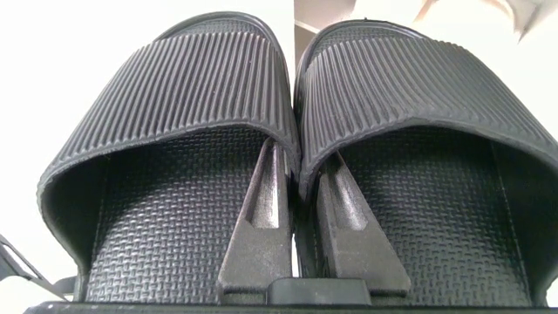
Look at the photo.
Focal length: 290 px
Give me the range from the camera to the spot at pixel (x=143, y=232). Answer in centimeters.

9.8 cm

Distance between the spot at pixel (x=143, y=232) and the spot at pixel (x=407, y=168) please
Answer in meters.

0.099 m

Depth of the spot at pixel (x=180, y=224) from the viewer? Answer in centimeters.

9.9 cm

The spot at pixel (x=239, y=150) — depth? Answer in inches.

4.4 in

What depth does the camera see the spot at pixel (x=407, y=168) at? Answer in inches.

4.3 in

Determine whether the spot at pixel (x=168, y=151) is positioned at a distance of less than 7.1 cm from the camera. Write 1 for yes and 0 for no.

0

